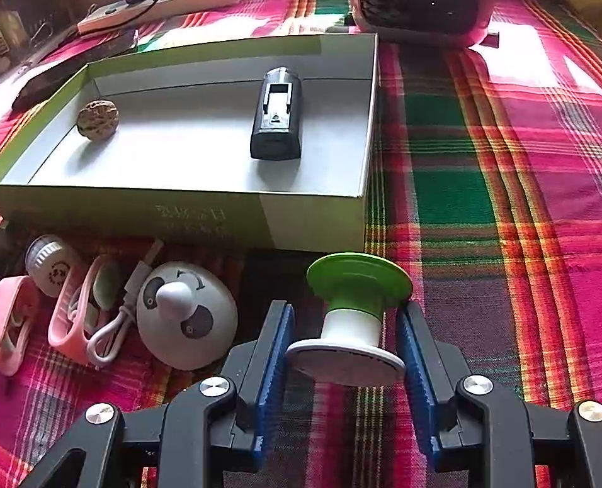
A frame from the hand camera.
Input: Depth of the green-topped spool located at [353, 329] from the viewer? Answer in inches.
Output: 4.1 in or so.
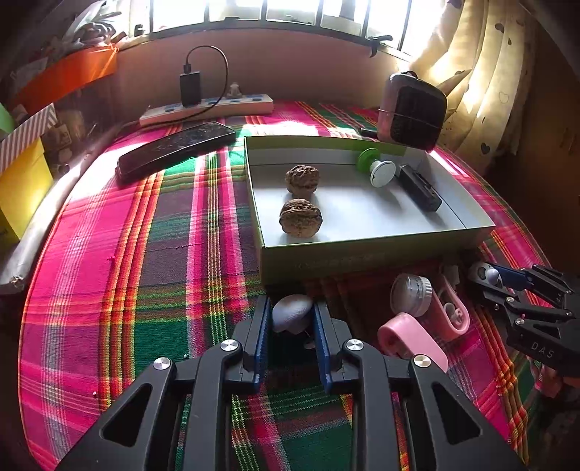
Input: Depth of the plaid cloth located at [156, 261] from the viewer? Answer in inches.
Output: 5.5 in or so.
